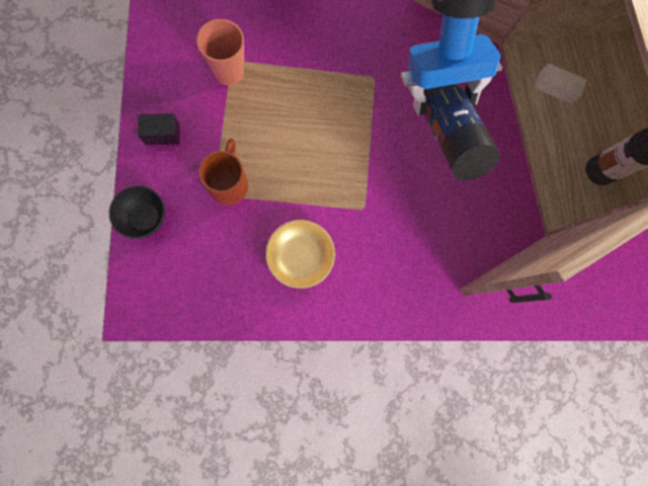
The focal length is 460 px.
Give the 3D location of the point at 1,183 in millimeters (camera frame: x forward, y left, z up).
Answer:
(1451, 1020, 187)

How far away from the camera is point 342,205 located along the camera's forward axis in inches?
33.66

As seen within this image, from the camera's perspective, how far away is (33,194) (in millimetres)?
1452

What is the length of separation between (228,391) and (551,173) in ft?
3.48

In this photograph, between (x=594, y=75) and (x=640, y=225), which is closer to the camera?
(x=640, y=225)

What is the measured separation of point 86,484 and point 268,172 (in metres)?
1.11

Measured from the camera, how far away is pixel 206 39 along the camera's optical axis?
0.81m

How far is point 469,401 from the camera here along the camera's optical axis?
142.7cm

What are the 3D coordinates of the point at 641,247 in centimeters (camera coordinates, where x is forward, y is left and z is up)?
(87.8, -60.7, -0.9)

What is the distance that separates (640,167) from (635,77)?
27.0 cm

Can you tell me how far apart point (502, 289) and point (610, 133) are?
469 millimetres

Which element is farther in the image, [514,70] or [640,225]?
[514,70]

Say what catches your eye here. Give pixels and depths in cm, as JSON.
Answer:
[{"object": "bowl", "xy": [300, 254], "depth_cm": 83.1}, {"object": "cup", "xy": [223, 47], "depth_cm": 85.3}, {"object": "box", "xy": [159, 129], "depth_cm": 81.0}, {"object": "bottle", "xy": [460, 132], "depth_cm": 56.6}]

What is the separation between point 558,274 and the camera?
0.53 meters

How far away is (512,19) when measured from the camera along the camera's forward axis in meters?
0.86

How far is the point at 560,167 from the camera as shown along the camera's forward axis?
0.88 m

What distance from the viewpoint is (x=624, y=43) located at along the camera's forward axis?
3.078 feet

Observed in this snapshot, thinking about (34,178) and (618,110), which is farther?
(34,178)
